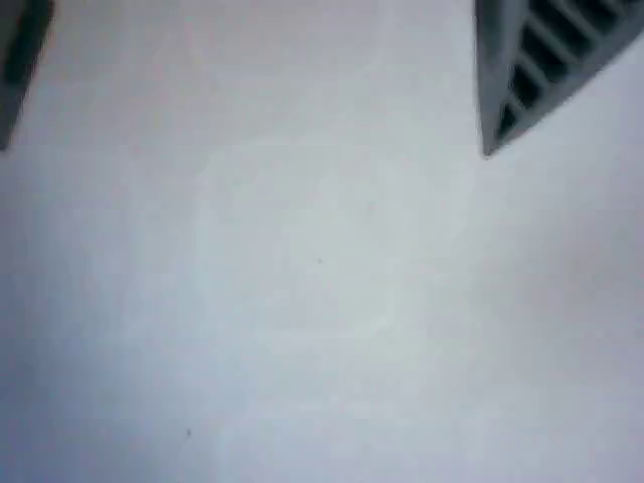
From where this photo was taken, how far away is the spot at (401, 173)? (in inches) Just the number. 8.9
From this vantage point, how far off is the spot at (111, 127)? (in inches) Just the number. 9.2
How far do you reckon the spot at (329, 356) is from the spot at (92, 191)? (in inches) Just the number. 5.9
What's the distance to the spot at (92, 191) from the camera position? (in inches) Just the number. 9.4
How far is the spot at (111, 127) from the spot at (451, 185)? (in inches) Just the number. 6.9
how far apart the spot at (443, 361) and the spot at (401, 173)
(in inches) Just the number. 3.8
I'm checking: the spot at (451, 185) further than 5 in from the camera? Yes
